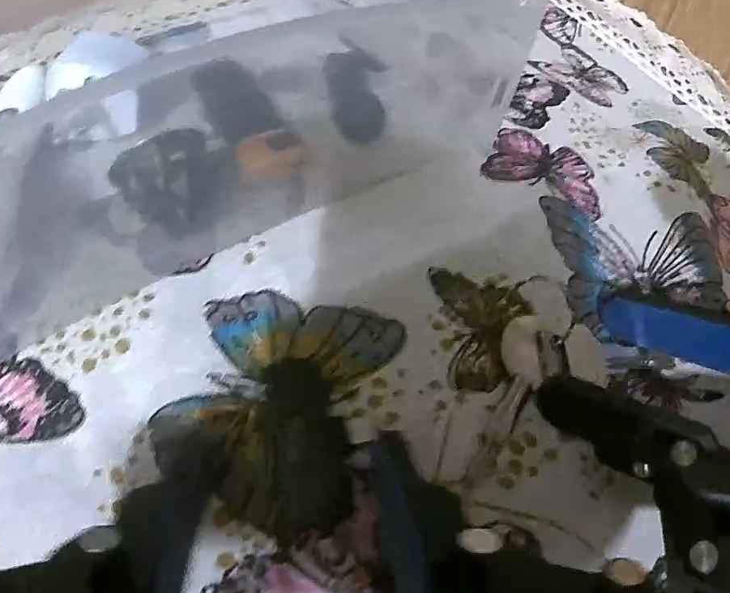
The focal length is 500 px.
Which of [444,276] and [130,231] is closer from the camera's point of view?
[130,231]

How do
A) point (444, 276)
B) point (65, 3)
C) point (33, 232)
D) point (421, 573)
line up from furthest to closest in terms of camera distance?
point (65, 3) > point (444, 276) > point (33, 232) > point (421, 573)

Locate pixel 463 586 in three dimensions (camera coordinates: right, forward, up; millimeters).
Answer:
(18, 71, -47)

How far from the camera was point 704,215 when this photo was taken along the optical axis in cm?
19.4

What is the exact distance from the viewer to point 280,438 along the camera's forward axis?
0.400 ft

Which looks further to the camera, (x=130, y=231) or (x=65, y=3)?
(x=65, y=3)

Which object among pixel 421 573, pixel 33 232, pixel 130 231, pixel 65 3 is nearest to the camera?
pixel 421 573

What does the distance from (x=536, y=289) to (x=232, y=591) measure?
0.129 meters

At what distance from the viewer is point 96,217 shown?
0.349ft

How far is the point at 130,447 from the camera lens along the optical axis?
0.372ft

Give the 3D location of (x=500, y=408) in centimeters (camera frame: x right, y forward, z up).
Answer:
(3.9, 13.6, -3.1)

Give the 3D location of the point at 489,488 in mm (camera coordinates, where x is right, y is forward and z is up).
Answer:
(34, 122, -50)

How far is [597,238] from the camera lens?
7.13 inches

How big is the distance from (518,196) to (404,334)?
82 mm

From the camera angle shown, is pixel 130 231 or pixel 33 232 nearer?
pixel 33 232

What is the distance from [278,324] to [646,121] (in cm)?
23.6

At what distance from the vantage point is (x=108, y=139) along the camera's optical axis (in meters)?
0.091

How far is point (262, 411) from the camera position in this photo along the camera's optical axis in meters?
0.125

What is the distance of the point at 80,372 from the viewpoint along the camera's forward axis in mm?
122

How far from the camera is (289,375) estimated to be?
132 millimetres

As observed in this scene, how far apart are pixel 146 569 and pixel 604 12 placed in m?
0.365

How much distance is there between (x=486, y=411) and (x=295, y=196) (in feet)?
0.281
